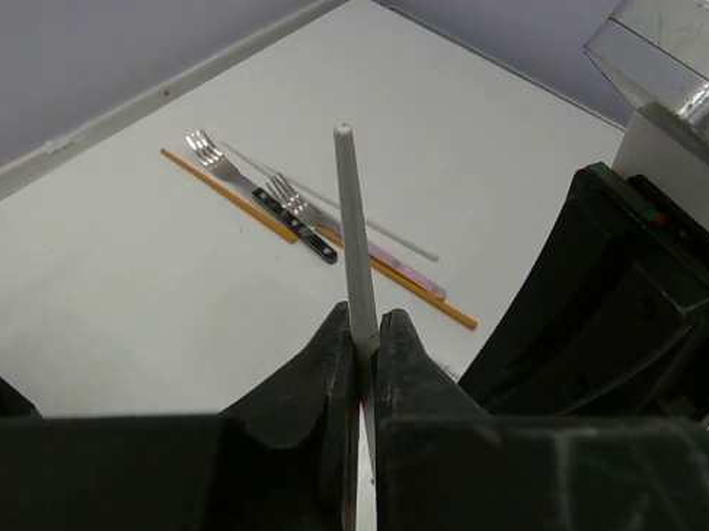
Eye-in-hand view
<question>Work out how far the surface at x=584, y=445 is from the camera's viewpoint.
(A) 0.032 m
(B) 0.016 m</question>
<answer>(A) 0.032 m</answer>
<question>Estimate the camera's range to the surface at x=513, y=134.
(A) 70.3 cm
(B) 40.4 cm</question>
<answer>(A) 70.3 cm</answer>
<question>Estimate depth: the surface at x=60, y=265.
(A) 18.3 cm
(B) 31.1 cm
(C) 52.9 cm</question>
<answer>(C) 52.9 cm</answer>
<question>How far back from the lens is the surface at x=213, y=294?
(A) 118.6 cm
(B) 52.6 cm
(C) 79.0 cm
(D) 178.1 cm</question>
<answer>(B) 52.6 cm</answer>
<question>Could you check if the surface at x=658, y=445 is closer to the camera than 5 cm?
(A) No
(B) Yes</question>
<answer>(B) Yes</answer>
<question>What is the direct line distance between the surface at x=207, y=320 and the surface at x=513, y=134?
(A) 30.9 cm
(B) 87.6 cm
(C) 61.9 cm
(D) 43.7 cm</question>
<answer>(D) 43.7 cm</answer>
